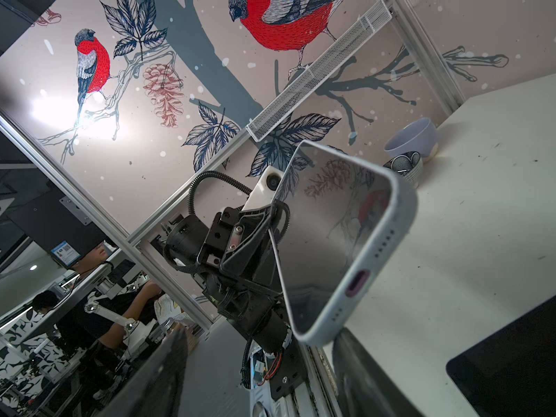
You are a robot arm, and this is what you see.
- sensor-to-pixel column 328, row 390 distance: 0.356m.
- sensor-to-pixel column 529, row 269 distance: 0.297m.
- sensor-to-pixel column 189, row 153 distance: 0.685m.
